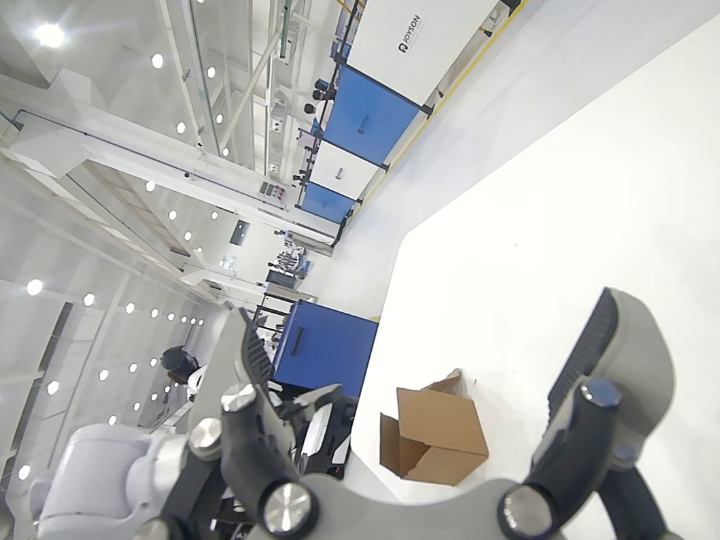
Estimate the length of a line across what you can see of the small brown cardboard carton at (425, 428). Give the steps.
Physical size: about 12.0 cm
Endpoints: (413, 390), (443, 484)
Apparent size = sqrt((443 - 413)^2 + (484 - 390)^2) = 99 px
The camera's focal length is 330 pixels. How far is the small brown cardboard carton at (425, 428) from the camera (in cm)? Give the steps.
Depth = focal length * physical size / apparent size = 330 * 12.0 / 99 = 40.0 cm
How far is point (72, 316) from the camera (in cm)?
433.6
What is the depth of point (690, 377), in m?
0.24
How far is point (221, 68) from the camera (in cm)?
501.0
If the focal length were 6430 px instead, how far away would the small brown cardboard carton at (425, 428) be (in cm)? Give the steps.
Depth = focal length * physical size / apparent size = 6430 * 12.0 / 99 = 779.4 cm
